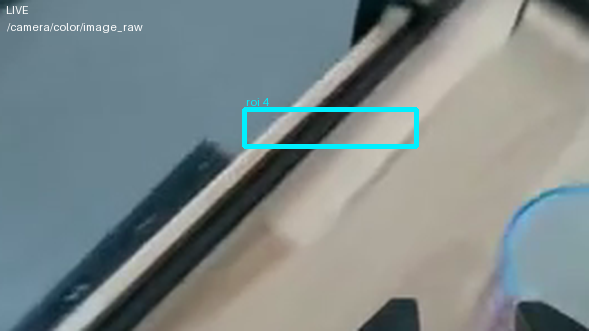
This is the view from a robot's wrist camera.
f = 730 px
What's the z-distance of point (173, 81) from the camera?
Close to 174 centimetres.

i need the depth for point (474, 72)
It's 68 centimetres away.

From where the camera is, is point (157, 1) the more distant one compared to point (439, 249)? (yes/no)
Yes.

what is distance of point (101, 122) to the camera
Its depth is about 168 centimetres.

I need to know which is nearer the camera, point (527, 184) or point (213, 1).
It looks like point (527, 184) is nearer.

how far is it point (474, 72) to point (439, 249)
My estimate is 19 centimetres.

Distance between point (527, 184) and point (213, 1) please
Somewhere around 140 centimetres.

